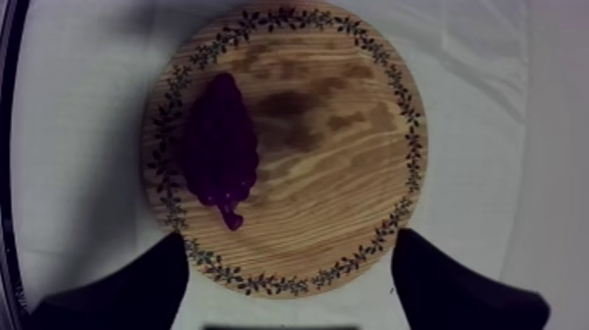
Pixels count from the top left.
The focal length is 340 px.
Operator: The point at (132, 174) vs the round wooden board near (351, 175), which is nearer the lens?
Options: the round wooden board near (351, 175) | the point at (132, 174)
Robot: the point at (132, 174)
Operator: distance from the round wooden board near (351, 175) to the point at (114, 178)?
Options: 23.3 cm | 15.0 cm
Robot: 23.3 cm
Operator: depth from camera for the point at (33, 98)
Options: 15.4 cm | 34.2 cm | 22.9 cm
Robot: 22.9 cm
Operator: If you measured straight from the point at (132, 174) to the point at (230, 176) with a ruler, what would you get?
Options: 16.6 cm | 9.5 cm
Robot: 9.5 cm
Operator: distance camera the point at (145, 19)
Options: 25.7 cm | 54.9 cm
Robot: 25.7 cm
